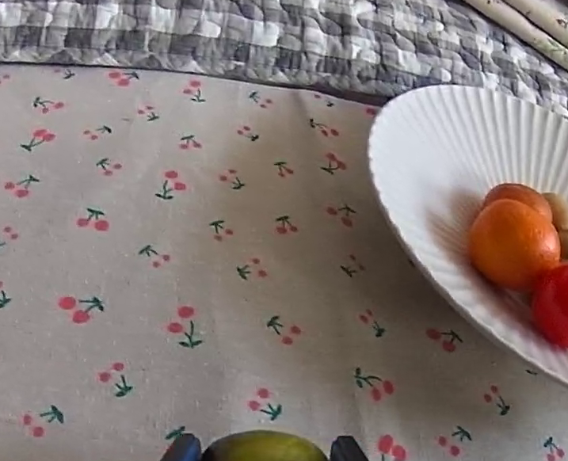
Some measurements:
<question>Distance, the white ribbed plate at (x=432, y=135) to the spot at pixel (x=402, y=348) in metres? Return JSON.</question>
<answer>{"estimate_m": 0.127}</answer>
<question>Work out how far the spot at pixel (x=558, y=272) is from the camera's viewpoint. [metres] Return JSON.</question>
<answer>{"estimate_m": 0.229}</answer>
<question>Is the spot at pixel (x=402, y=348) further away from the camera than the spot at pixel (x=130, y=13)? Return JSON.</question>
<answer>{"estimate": false}</answer>
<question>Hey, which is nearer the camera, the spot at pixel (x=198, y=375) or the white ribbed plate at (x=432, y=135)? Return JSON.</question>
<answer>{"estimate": "spot at pixel (x=198, y=375)"}</answer>
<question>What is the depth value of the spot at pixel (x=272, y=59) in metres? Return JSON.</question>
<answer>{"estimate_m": 0.353}</answer>
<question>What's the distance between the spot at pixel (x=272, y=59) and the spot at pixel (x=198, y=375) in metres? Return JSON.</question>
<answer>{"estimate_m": 0.214}</answer>
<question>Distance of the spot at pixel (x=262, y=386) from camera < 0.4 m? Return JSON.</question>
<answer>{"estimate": true}</answer>
